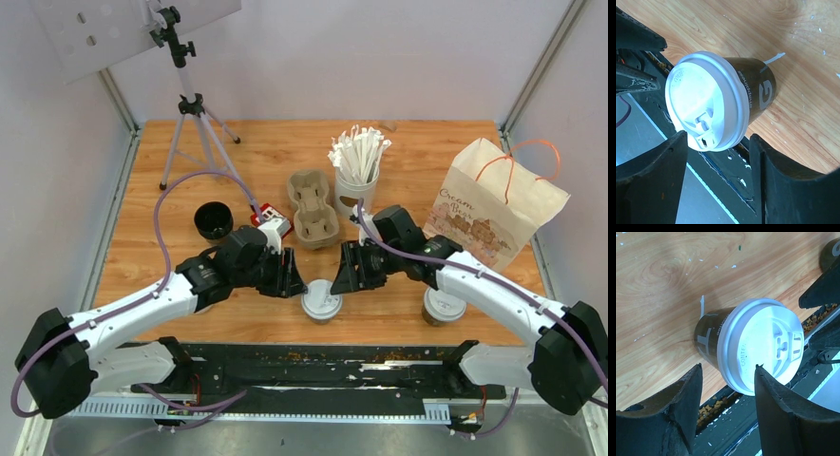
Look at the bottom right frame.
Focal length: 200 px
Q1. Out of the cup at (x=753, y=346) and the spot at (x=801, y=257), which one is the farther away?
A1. The spot at (x=801, y=257)

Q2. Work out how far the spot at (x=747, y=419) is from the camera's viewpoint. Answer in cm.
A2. 32.0 centimetres

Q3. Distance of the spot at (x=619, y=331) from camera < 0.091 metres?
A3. No

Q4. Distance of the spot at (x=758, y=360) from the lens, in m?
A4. 0.162 metres

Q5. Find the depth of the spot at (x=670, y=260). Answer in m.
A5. 0.215 metres

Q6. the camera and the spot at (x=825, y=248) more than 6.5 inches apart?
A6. Yes

